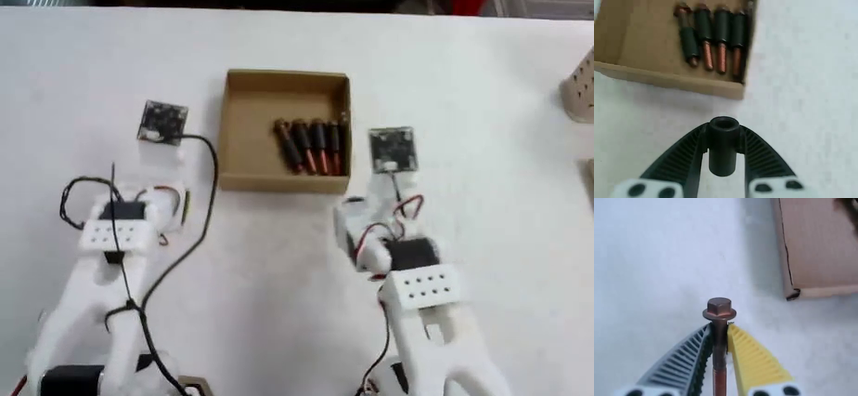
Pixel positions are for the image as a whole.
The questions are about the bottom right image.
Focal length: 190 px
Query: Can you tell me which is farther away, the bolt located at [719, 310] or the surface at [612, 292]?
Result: Depth comparison of the bolt located at [719, 310] and the surface at [612, 292]: the farther is the surface at [612, 292].
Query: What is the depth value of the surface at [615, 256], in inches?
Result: Measured from the camera, the surface at [615, 256] is 8 in away.
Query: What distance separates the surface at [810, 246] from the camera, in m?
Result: From where the picture was taken, the surface at [810, 246] is about 0.17 m away.
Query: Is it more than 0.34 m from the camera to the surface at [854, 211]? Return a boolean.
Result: False
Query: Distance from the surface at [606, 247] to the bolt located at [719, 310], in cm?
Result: Measured in 3D, the distance from the bolt located at [719, 310] to the surface at [606, 247] is 16 cm.
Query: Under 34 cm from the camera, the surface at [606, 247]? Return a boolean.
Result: True
